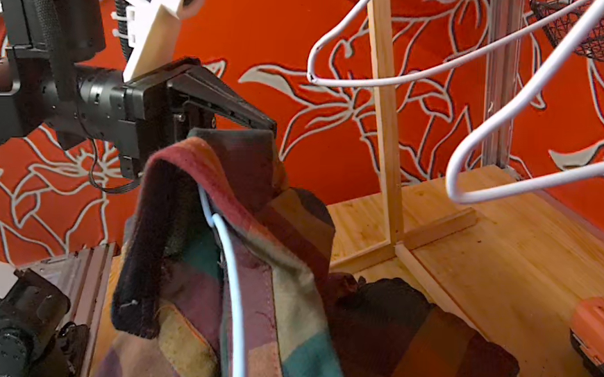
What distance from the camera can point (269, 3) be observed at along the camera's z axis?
0.731 metres

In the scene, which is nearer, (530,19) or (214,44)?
(214,44)

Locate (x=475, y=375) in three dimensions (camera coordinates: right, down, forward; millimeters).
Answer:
(122, 128, 358)

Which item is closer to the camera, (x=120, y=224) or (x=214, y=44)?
(x=214, y=44)

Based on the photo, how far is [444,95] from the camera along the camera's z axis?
87.6 centimetres

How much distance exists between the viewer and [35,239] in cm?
79.5

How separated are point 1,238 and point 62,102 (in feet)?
1.869

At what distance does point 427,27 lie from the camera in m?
0.814

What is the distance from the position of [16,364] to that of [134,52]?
375mm

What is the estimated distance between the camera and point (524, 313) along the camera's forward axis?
596 millimetres

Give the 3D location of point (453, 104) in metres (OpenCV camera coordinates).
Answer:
(0.262, -0.139, 0.887)

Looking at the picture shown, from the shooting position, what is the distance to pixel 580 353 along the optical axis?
52.5cm

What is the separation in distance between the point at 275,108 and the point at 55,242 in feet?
1.524

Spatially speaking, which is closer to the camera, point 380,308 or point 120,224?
point 380,308

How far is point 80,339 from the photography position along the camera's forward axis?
1.988 ft

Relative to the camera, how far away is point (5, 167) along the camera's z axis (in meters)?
0.730

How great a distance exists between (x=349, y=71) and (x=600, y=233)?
42.6 centimetres

